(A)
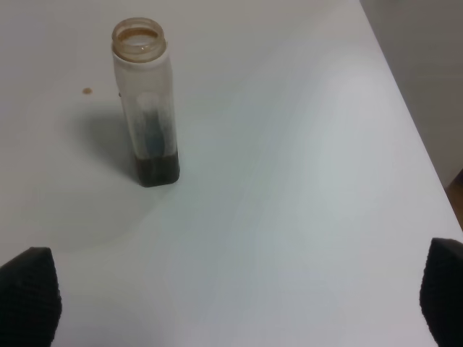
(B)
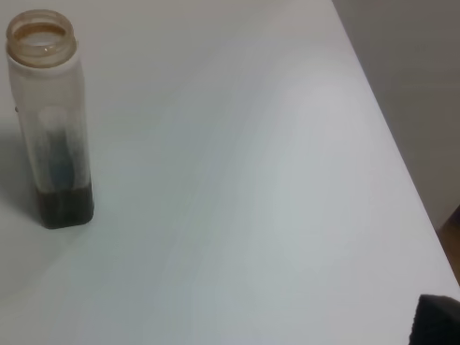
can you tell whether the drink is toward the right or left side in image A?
left
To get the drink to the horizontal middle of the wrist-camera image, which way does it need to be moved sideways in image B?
right
